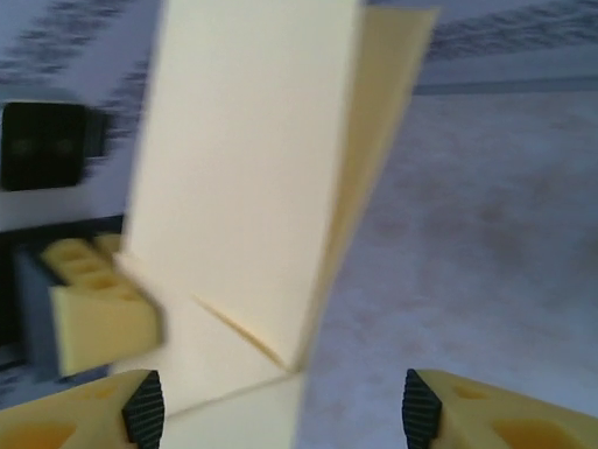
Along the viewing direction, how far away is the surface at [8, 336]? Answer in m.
Estimated at 0.202 metres.
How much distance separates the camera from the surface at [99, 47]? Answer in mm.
676 millimetres.
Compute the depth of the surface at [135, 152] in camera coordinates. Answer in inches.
That's 29.0 inches.
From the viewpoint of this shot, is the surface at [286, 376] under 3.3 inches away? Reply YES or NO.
NO
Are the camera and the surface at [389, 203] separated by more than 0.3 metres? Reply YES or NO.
YES
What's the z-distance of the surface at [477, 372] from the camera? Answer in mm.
Close to 438 millimetres.
